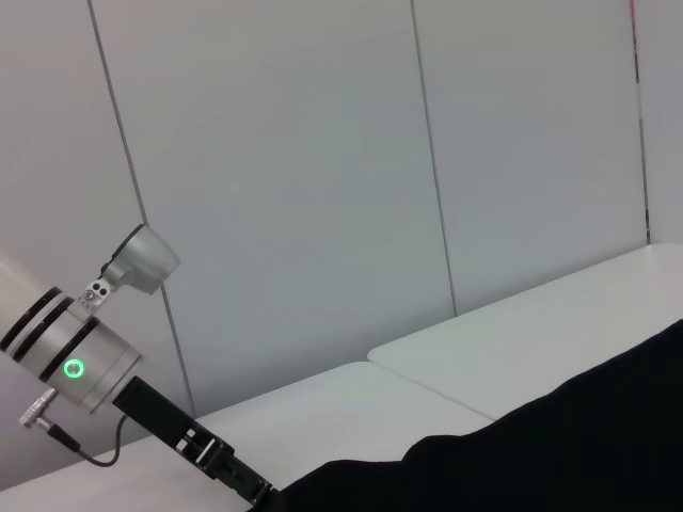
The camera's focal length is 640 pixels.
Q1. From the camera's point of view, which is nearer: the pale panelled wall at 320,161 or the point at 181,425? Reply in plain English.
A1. Looks like the point at 181,425.

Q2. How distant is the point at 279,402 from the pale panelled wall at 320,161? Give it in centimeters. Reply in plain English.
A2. Close to 31.2 centimetres.

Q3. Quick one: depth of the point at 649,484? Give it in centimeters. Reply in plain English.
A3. It's 48.6 centimetres away.

